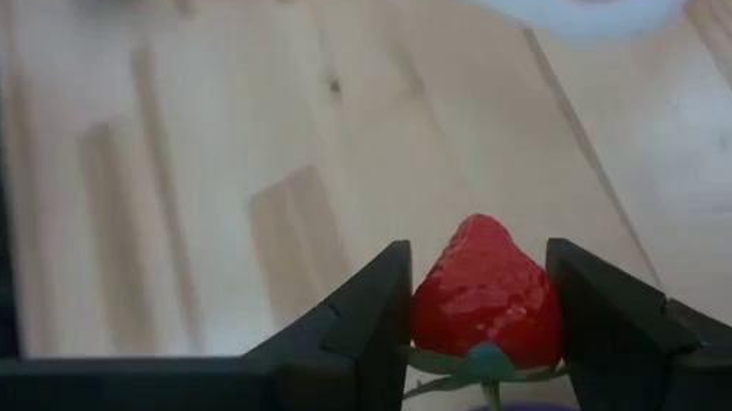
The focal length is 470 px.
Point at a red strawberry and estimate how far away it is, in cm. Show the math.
Position in the image: (486, 301)
Opposite edges: (426, 277), (557, 302)
Span in the image = sqrt((557 - 426)^2 + (302 - 277)^2) = 133 px
Physical span: about 2.5 cm
Depth = focal length * physical span / span in the image = 470 * 2.5 / 133 = 8.8 cm
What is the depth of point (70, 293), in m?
0.22
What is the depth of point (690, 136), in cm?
14.3
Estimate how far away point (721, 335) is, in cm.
6.3
